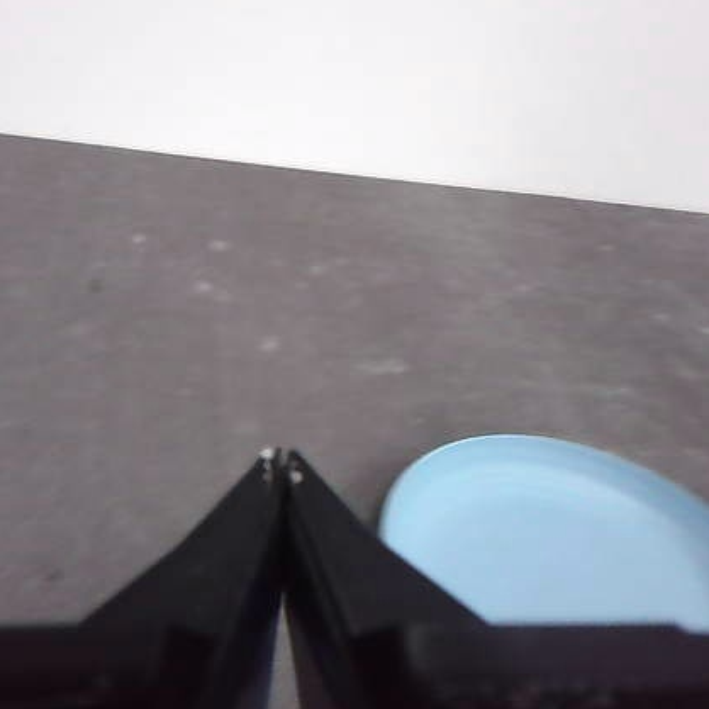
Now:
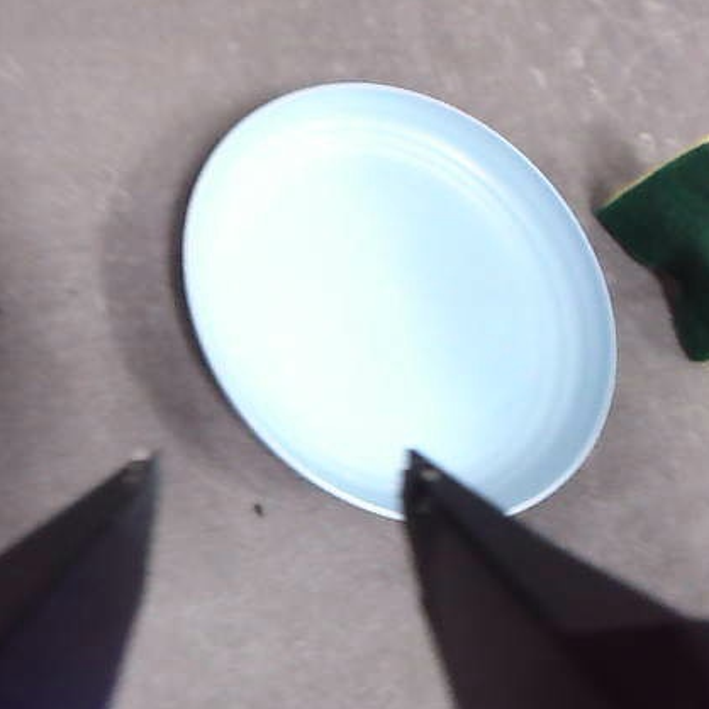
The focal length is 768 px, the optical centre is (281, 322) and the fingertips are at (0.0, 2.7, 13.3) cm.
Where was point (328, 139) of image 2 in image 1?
[500, 478]
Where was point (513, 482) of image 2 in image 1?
out of view
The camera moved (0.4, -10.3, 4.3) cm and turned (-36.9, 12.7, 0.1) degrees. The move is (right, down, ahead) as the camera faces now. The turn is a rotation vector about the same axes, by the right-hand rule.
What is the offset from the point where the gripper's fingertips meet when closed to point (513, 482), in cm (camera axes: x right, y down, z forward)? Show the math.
Match in image 1: out of view, so can't triangulate
Depth ≈ 30.9 cm
Right of the camera = (x − centre x) × depth ÷ focal length = (513 − 281) × 30.9 ÷ 768 = 9.3 cm
Down from the camera = (y − centre y) × depth ÷ focal length = (482 − 322) × 30.9 ÷ 768 = 6.4 cm
From the fingertips = (right, down, depth) − fingertips = (9.3, 6.4, 30.9) − (0.0, 2.7, 13.3) = (9.3, 3.7, 17.6) cm
Between the fingers? no
